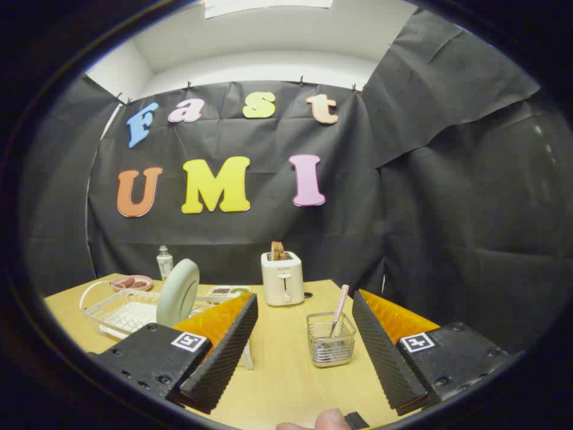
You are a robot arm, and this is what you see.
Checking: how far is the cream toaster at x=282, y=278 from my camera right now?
That's 0.542 m.

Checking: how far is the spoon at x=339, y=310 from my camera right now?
That's 0.305 m.

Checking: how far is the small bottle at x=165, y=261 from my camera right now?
That's 0.579 m.

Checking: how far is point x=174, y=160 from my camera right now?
That's 0.867 m.

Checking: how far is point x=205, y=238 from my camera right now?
That's 0.867 m.

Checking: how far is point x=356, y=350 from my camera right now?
That's 0.273 m.

